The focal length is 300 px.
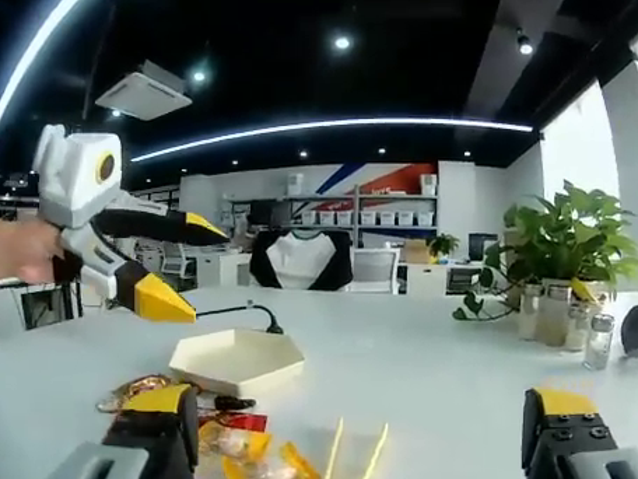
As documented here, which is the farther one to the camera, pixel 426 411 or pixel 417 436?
pixel 426 411

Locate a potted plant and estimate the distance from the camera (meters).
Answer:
(561, 241), 0.458 meters

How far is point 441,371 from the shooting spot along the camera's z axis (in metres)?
0.391

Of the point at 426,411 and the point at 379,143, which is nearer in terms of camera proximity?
the point at 426,411

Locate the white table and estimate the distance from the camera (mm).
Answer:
[448,401], 301 mm

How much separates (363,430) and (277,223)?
393.0cm

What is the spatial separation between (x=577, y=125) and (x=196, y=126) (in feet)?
17.305

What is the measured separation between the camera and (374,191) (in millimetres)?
5280

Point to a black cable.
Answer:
[273,325]

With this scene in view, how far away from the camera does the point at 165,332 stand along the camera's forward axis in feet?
1.851

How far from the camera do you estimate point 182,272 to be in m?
3.577

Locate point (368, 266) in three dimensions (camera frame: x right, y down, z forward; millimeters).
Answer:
(423, 233, 2488)

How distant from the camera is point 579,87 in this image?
1828mm

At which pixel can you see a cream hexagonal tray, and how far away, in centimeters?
[245, 360], 44.4 centimeters

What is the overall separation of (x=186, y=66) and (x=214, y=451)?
11.959 feet

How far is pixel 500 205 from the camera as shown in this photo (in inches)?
174.63

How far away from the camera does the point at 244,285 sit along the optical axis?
3.926m

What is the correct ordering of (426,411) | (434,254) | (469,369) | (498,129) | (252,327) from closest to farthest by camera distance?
(426,411) → (469,369) → (252,327) → (434,254) → (498,129)

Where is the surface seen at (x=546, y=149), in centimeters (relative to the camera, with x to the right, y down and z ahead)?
(302.2, -131.7, 299.2)

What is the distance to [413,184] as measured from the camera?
16.575ft

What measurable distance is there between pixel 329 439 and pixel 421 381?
18.3cm
